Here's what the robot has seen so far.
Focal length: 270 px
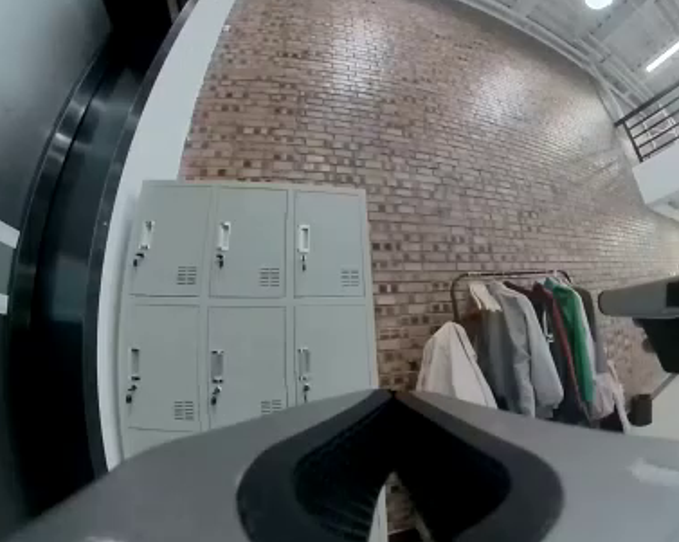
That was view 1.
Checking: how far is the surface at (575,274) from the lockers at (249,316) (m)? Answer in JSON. {"answer_m": 2.22}
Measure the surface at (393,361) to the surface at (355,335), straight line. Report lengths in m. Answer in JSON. {"answer_m": 0.49}
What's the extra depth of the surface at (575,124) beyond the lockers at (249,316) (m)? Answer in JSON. {"answer_m": 1.23}
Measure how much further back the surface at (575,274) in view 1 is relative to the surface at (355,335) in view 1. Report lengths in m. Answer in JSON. {"answer_m": 0.71}
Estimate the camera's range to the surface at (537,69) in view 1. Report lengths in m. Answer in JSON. {"answer_m": 2.27}
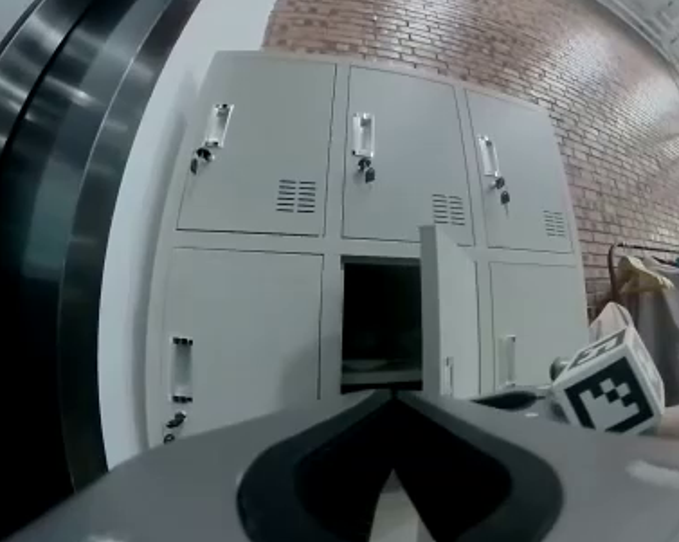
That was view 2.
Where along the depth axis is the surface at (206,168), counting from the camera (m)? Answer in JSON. {"answer_m": 0.45}
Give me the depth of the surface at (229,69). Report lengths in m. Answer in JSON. {"answer_m": 0.49}
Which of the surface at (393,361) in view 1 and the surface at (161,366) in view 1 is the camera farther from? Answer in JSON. {"answer": "surface at (393,361) in view 1"}
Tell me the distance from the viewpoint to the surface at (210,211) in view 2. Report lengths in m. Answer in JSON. {"answer_m": 0.45}
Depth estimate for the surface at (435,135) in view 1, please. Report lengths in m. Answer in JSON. {"answer_m": 1.67}
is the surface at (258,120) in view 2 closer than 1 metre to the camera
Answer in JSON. {"answer": true}
